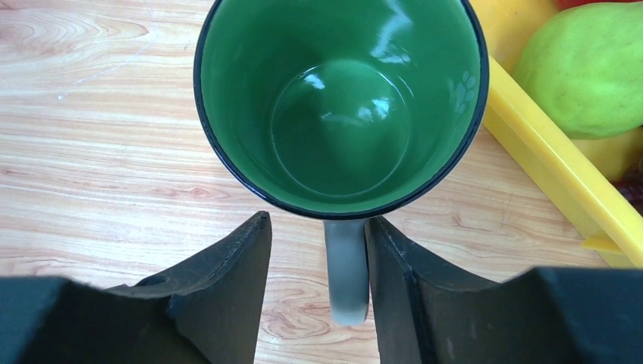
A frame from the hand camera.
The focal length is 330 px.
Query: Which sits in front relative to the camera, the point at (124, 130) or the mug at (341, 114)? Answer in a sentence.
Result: Between the point at (124, 130) and the mug at (341, 114), the lens is nearest to the mug at (341, 114).
